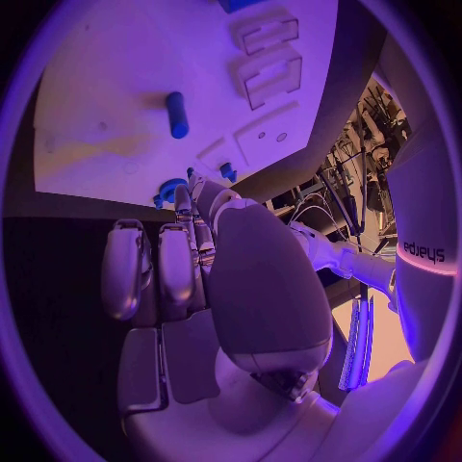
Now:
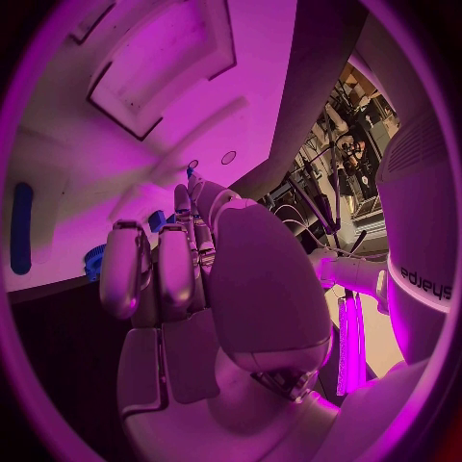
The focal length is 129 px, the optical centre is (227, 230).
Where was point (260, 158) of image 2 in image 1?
[300, 145]
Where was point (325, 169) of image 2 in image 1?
[358, 178]
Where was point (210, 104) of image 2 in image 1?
[280, 101]
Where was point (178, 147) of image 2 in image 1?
[257, 121]
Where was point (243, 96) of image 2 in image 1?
[297, 100]
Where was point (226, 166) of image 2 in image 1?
[279, 143]
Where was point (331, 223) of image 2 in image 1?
[356, 225]
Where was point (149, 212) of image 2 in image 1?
[222, 161]
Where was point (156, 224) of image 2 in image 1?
[226, 171]
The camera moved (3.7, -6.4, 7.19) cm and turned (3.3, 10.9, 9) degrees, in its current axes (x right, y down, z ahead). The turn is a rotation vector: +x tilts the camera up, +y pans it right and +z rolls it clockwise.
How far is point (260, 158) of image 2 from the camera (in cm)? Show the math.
Same point in image 1: (300, 145)
Lens distortion: too large to triangulate
Depth by eye ≈ 23.0 cm
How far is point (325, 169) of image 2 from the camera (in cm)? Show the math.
Same point in image 1: (358, 178)
Lens distortion: too large to triangulate
Depth by eye ≈ 219.6 cm
